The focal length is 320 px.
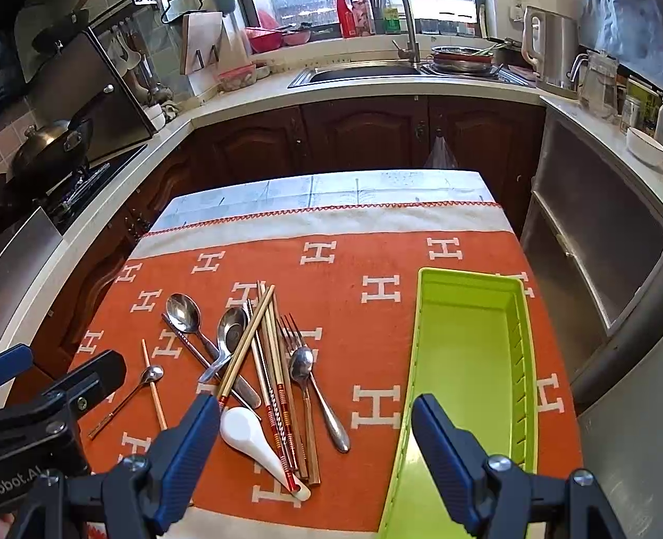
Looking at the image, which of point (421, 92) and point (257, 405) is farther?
point (421, 92)

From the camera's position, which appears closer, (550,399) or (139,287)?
(550,399)

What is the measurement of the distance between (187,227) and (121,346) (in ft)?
0.86

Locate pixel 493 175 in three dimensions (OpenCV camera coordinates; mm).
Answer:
(532, -325, 931)

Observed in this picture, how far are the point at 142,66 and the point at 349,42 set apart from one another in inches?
32.28

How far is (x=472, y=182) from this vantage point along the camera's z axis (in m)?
0.55

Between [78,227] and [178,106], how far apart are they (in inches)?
27.80

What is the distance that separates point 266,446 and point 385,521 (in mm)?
126

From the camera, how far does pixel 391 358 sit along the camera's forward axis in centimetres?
31.6

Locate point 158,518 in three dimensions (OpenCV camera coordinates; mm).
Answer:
(-43, 60, 52)

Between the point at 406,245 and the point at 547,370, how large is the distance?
24.5cm

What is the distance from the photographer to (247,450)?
9.76 inches

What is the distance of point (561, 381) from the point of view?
0.848 feet

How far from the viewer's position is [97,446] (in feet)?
0.87

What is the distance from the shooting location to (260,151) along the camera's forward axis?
0.95 meters

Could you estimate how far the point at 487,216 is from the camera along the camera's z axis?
46.1 cm

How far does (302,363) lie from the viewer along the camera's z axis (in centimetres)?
31.6

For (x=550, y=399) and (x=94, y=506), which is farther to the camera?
(x=550, y=399)

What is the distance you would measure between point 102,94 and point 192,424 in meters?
0.69

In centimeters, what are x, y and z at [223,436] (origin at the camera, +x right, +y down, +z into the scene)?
(-10.4, 15.9, 26.6)

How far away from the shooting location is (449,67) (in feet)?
2.87

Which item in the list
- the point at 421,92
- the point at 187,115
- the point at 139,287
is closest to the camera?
the point at 139,287

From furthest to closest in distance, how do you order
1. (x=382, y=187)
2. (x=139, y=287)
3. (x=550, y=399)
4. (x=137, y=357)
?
(x=382, y=187) → (x=139, y=287) → (x=137, y=357) → (x=550, y=399)
